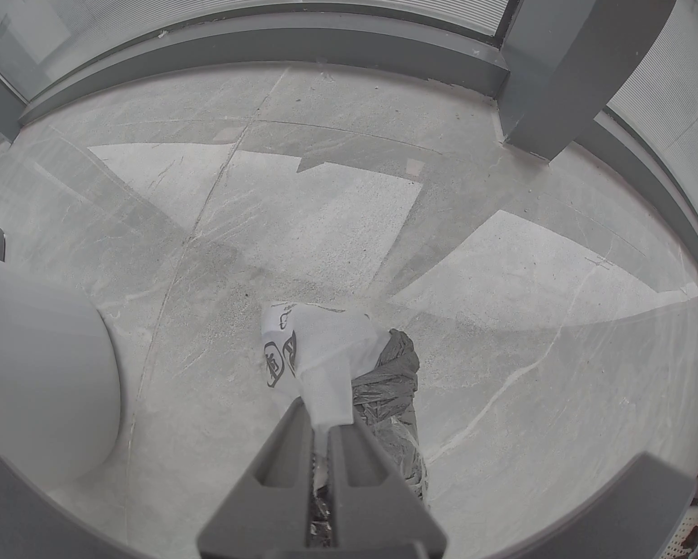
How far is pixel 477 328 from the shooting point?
0.176 metres

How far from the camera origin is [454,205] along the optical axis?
0.201 m

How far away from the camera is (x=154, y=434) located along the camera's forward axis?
0.137m

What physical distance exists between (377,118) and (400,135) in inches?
1.25

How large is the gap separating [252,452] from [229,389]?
0.170ft

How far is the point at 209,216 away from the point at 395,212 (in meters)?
0.168

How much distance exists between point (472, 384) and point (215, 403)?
19.9cm

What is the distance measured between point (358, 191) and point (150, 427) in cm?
27.8

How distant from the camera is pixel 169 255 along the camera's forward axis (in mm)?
177

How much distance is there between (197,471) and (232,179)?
0.263 meters

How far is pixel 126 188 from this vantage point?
0.190 metres

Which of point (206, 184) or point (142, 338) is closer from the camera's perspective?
point (142, 338)

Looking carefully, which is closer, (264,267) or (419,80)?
(264,267)

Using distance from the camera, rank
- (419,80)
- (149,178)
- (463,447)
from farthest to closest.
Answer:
(419,80), (149,178), (463,447)

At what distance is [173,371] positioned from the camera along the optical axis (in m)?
0.153

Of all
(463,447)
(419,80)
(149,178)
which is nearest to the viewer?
(463,447)

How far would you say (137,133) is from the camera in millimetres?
210

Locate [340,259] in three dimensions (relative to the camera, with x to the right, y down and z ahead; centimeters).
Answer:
(-0.6, -1.6, 18.4)

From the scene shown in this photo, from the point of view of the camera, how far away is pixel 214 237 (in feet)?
0.602

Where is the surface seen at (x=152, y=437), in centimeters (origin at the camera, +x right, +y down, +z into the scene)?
(-16.4, 14.0, 13.6)

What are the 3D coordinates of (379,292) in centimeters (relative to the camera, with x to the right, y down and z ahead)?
(2.3, 1.0, 17.9)

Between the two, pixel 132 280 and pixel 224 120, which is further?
pixel 224 120

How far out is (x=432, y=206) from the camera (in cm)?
20.0
